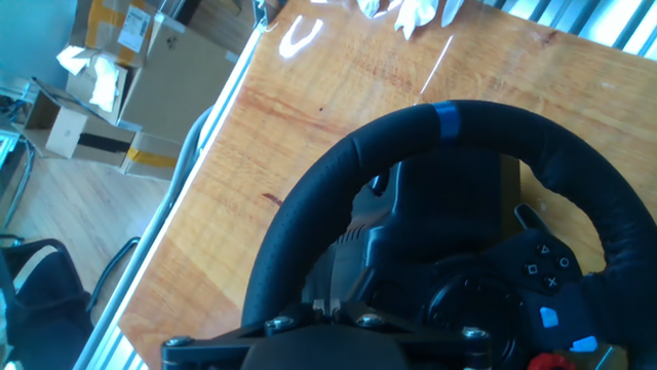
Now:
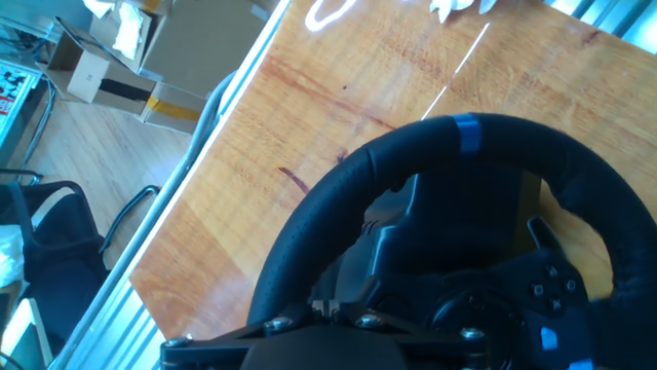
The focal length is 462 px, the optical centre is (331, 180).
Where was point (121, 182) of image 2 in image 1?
[105, 237]
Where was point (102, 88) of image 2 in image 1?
[81, 143]
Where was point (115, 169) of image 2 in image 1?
[98, 224]
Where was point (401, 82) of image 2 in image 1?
[375, 99]
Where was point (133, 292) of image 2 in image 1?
[123, 338]
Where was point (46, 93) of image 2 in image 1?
[24, 155]
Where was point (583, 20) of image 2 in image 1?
[540, 22]
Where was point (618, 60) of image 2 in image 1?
[577, 55]
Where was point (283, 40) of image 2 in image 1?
[257, 71]
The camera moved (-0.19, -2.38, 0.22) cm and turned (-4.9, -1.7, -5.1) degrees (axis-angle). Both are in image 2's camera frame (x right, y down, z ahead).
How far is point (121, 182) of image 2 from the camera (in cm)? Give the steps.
Match in image 1: (105, 237)
Lens distortion: small
Corrected for the turn = (105, 237) rotated by (4.9, 1.7, 5.1) degrees = (120, 177)
Shift in y = 177 − 182 = -5 px, too small to triangulate
Estimated depth ≈ 209.5 cm
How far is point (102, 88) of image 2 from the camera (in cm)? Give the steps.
Match in image 1: (81, 143)
Lens distortion: small
Corrected for the turn = (81, 143) rotated by (4.9, 1.7, 5.1) degrees = (101, 82)
Shift in y = 82 − 88 = -6 px, too small to triangulate
Estimated depth ≈ 157.3 cm
